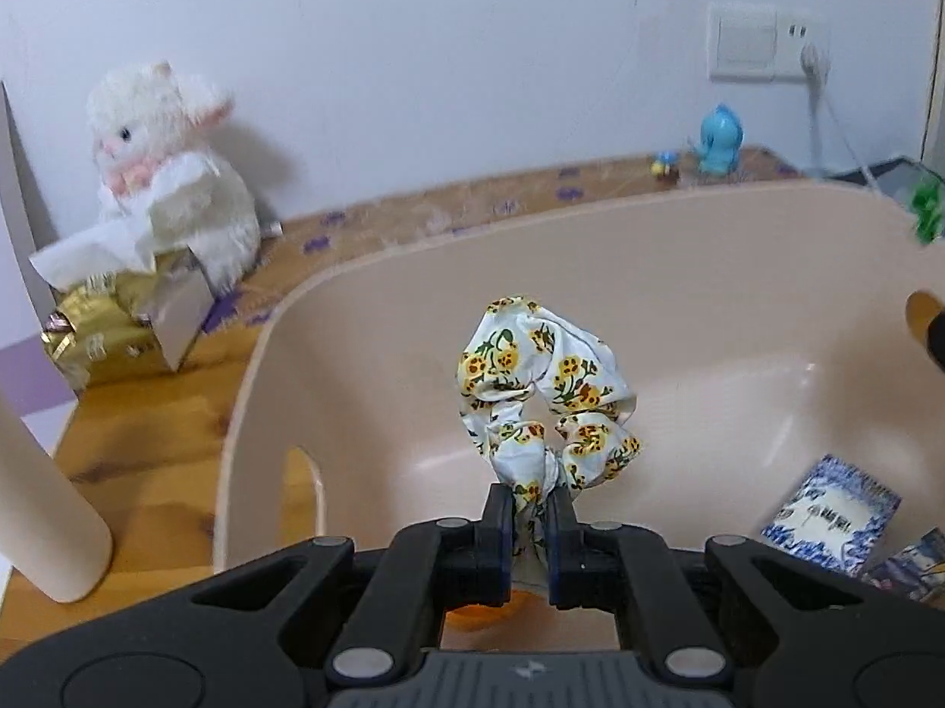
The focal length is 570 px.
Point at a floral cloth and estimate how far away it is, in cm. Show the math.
Position in the image: (522, 349)
Edges: (482, 455), (634, 406)
Apparent span = sqrt((634 - 482)^2 + (455 - 406)^2) = 160 px
Real span: about 4.6 cm
Distance = focal length * real span / apparent span = 570 * 4.6 / 160 = 16.4 cm
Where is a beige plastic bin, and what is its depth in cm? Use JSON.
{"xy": [750, 311], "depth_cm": 28.8}
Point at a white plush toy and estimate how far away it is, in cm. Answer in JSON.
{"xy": [160, 170], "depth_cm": 38.2}
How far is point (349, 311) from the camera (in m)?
0.228
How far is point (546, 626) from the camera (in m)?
0.214
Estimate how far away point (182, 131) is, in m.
0.390
